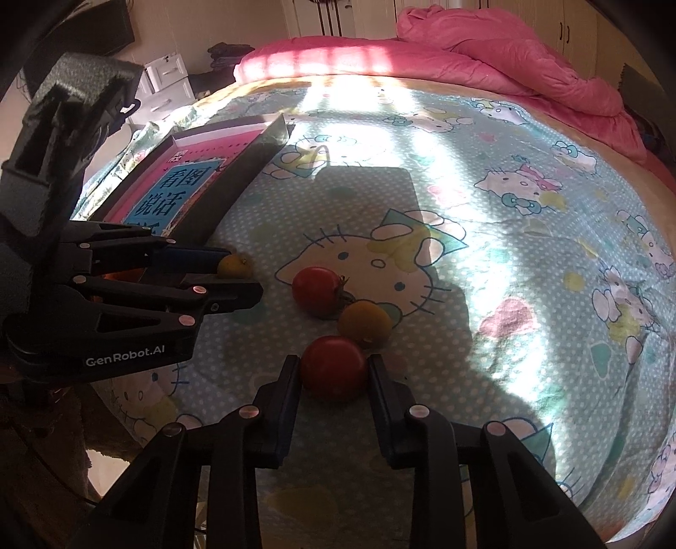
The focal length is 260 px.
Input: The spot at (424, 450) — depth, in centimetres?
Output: 5.8 centimetres
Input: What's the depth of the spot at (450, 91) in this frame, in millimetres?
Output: 370 millimetres
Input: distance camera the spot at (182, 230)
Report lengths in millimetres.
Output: 168 millimetres
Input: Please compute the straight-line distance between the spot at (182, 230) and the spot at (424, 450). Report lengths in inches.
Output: 7.9 inches
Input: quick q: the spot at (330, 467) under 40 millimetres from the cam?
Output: No
